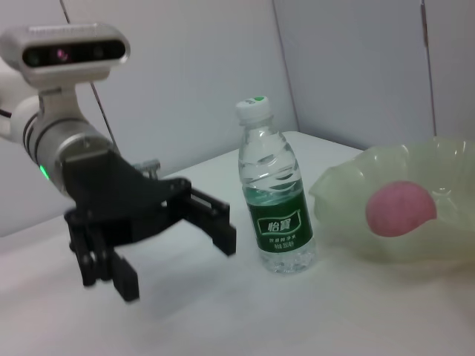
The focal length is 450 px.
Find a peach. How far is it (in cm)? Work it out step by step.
Position in the image: (400, 209)
Edges: (368, 223), (428, 193)
Size in pixels = sqrt((428 - 368)^2 + (223 - 193)^2) = 67 px
True size: about 6.4 cm
Depth = focal length * true size / size in pixels = 450 * 6.4 / 67 = 43.0 cm
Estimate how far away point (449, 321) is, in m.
0.351
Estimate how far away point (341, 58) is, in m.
0.709
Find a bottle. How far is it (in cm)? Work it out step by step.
Position in the image: (274, 199)
Edges: (251, 98), (294, 272)
Size in pixels = sqrt((294 - 251)^2 + (272 - 98)^2) = 179 px
True size: about 18.0 cm
Depth = focal length * true size / size in pixels = 450 * 18.0 / 179 = 45.3 cm
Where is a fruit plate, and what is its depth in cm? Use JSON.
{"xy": [349, 193], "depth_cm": 54.0}
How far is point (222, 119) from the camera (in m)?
0.891
